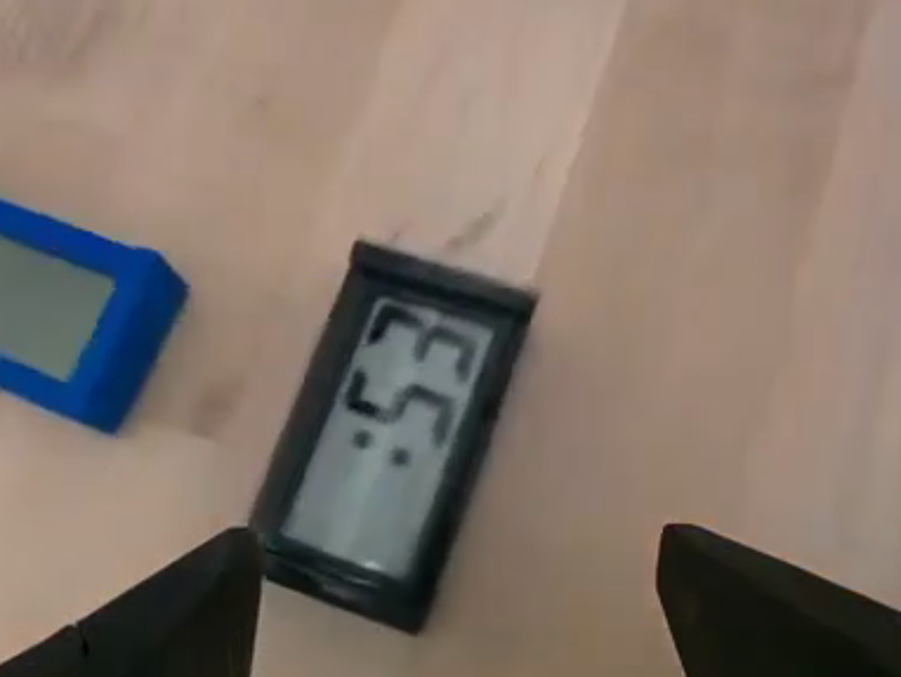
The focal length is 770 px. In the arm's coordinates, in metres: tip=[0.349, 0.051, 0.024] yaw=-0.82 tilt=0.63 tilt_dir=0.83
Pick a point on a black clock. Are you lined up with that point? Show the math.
Black clock: pixel (383, 447)
Going straight down, the gripper lands at: (452, 567)
Offset right in the picture ≈ -0.012 m
Offset up in the picture ≈ 0.021 m
Picture right, in the arm's axes = (cos(yaw), sin(yaw)) = (cos(-0.82), sin(-0.82)) = (0.682, -0.731)
Picture up, in the arm's axes = (-sin(yaw), cos(yaw)) = (0.731, 0.682)
Move = offset right * picture right + offset up * picture up = -0.012 * (0.682, -0.731) + 0.021 * (0.731, 0.682) = (0.007, 0.023) m
Target = tip + move = (0.349, 0.051) + (0.007, 0.023) = (0.356, 0.074) m
Length of the move = sqrt(0.007^2 + 0.023^2) = 0.024 m
Lined up (within 0.02 m)? 0.024 >= 0.02, so no
